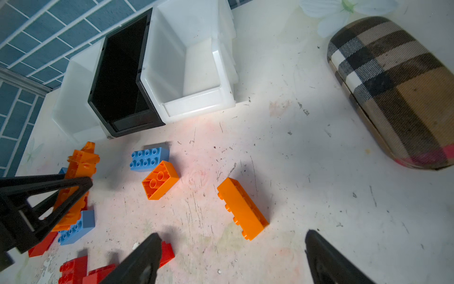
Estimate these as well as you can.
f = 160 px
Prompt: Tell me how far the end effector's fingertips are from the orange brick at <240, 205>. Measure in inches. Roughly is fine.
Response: 3 inches.

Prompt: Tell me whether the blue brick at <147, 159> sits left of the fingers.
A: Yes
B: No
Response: A: Yes

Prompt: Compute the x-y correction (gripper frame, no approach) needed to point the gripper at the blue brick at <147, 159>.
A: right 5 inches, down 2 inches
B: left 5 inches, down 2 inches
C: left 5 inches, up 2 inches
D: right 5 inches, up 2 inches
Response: B: left 5 inches, down 2 inches

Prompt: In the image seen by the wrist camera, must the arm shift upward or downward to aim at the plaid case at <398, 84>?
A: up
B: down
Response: A: up

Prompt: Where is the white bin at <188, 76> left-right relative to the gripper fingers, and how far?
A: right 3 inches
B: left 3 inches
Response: B: left 3 inches

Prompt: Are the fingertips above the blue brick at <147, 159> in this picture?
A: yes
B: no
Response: B: no

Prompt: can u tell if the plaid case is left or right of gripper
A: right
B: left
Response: A: right

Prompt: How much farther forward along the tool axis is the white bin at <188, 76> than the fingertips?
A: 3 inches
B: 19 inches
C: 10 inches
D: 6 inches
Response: C: 10 inches

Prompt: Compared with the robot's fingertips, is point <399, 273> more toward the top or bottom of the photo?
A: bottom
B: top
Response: A: bottom

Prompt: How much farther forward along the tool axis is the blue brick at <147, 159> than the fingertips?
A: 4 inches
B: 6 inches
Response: B: 6 inches

